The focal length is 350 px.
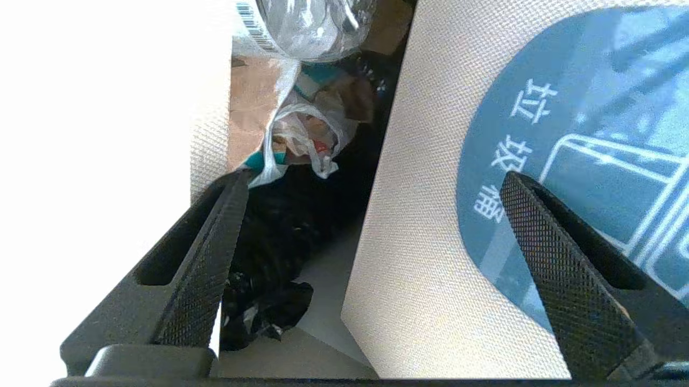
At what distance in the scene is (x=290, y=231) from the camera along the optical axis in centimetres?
32.2

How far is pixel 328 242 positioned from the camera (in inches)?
13.95

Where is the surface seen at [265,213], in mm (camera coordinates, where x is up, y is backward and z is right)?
(-16, -326, -75)

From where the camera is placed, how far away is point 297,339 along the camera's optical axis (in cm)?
27.5

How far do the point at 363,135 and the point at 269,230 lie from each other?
0.642 feet

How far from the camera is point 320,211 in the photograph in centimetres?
36.4

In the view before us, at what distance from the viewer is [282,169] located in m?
0.369

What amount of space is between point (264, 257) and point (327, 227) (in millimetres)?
101

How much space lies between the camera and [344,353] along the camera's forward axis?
27.4 cm

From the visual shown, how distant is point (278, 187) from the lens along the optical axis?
363 millimetres

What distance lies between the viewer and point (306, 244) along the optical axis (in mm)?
326

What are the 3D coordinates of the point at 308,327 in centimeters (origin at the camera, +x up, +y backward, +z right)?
(-10.8, -28.8, -3.0)

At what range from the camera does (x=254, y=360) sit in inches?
10.06

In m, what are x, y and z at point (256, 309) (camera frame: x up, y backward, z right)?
(-0.079, -0.242, -0.062)

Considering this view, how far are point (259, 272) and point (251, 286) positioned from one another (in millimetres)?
14

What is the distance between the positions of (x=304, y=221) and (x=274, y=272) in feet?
0.274
